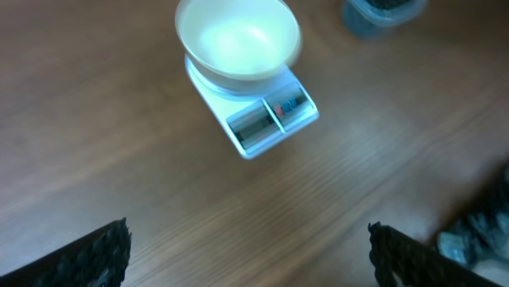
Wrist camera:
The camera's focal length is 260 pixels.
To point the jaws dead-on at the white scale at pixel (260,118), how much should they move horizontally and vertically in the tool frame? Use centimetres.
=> 0.9 cm to the right, 6.8 cm down.
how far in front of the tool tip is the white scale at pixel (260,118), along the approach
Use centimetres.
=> 30.4 cm.
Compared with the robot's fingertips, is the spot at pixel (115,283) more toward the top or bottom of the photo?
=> Bottom.
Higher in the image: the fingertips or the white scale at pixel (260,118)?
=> The white scale at pixel (260,118).
